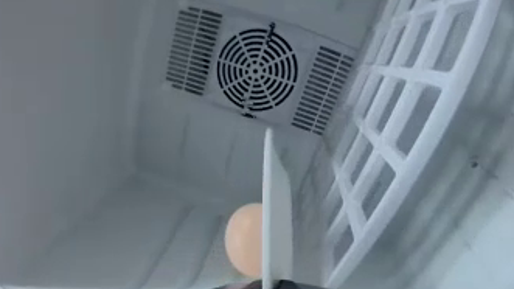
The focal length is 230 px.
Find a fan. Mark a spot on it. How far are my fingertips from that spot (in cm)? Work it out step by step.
Where the fingertips would meet: at (259, 277), depth: about 10.7 cm
Fan: at (255, 64), depth: about 21.2 cm
Ahead = object depth - fingertip depth = 21.2 - 10.7 = 10.5 cm
Right of the fingertips: about -1.1 cm
Down from the fingertips: about -15.2 cm
Straight-line distance = sqrt(ahead^2 + right^2 + down^2) = sqrt(10.5^2 + (-1.1)^2 + (-15.2)^2) = 18.5 cm
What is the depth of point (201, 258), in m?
0.22
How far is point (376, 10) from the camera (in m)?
0.19
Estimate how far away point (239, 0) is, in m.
0.20
